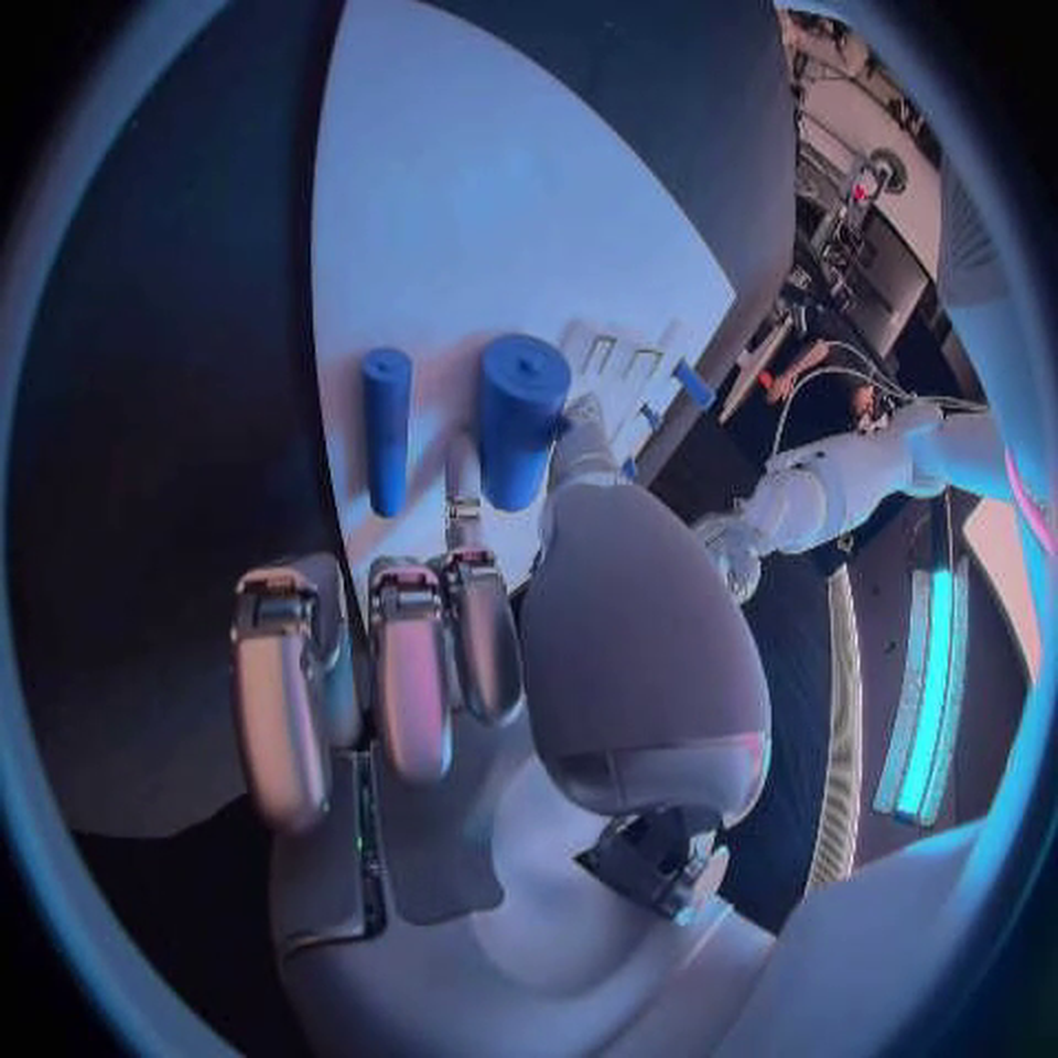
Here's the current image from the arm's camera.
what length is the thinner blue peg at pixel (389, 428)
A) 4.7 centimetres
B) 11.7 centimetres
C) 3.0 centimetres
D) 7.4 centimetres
A
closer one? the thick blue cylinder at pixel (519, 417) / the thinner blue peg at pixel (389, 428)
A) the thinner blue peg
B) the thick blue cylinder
A
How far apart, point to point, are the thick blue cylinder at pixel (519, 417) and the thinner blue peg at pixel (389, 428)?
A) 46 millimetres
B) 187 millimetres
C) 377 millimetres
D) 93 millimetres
A
